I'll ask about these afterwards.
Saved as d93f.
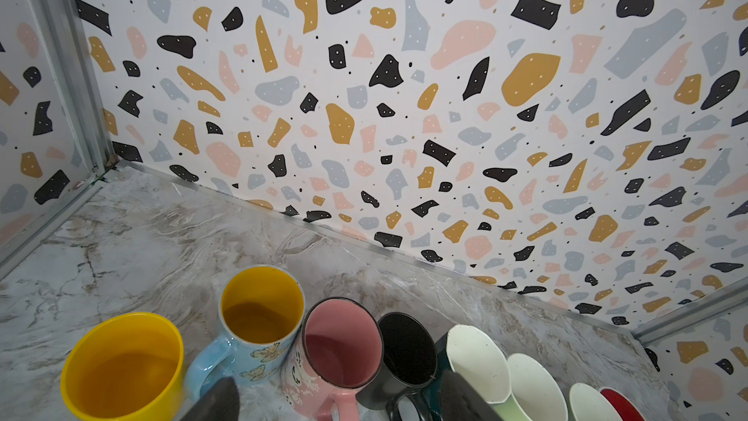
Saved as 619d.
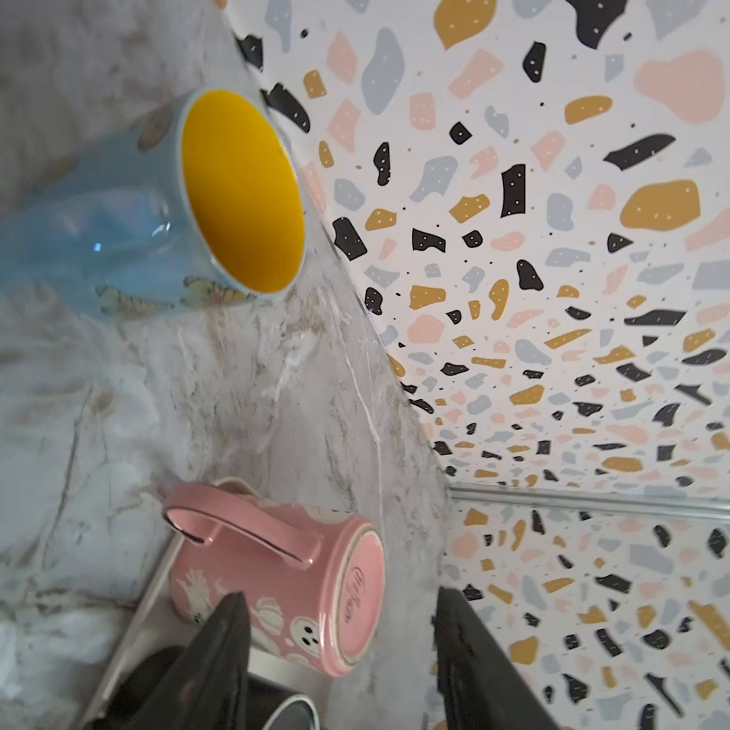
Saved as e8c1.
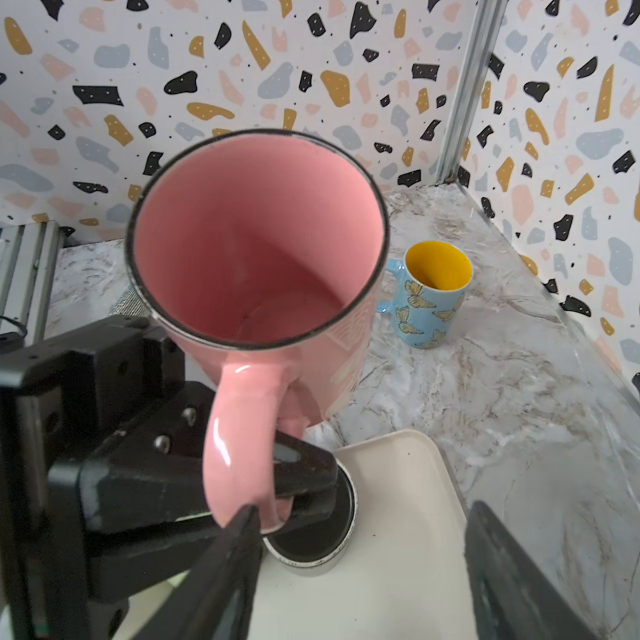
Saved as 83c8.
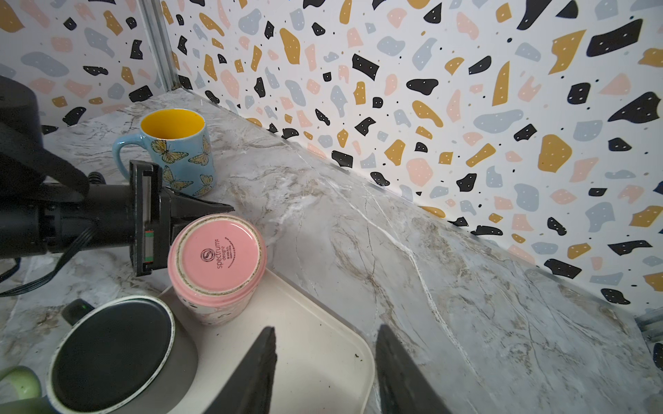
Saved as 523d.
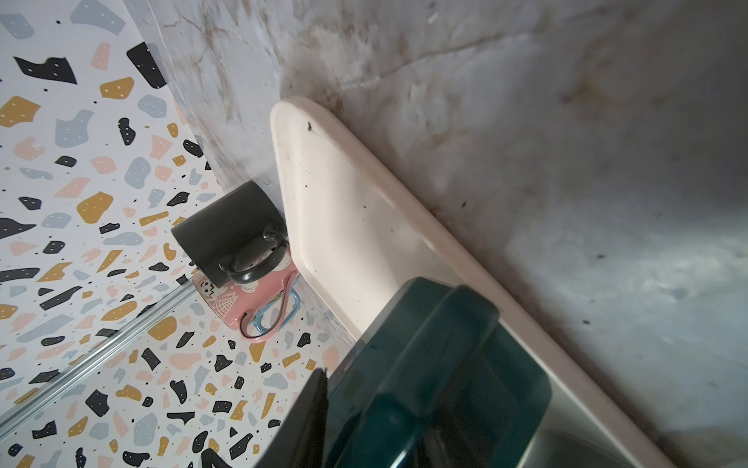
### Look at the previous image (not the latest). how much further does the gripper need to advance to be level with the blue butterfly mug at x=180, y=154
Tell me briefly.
0.274 m from the fingertips.

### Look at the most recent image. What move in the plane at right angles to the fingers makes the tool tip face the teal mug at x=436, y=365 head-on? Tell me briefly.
About 0.020 m right and 0.023 m up.

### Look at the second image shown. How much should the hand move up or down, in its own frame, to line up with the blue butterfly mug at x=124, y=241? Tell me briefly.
Jog 0.065 m up.

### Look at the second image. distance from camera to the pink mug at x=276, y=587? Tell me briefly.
About 0.230 m from the camera.

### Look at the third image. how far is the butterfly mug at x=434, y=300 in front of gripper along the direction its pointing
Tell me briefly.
0.317 m.

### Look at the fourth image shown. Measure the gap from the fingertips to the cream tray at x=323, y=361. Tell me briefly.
About 0.232 m straight-line.

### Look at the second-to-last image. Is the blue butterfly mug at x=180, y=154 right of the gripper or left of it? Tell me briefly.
It's left for the blue butterfly mug at x=180, y=154.

